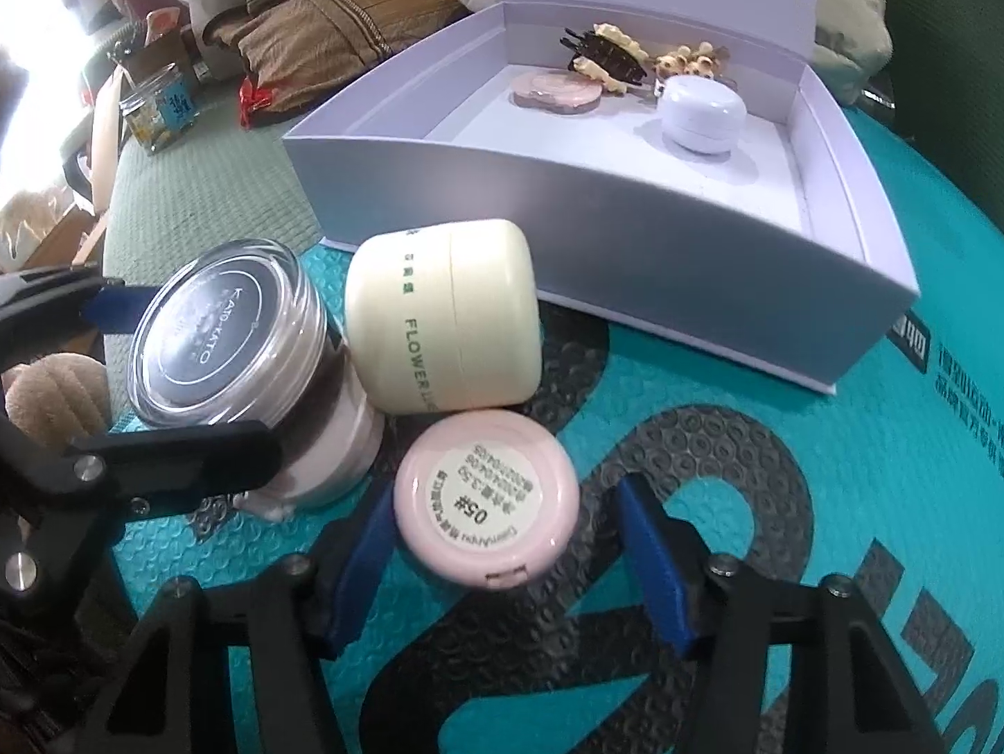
If the fingers spread to 10 centimeters, is the pink compact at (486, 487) narrow enough for them? (Y/N) Answer: Y
The white box at (767, 255) needs to end up where the pink compact at (486, 487) is; how far left/right, up/down and forward/back should it go by the camera's axes? In centimeters, please. Answer: 7.3 centimeters left, 5.9 centimeters down, 0.8 centimeters forward
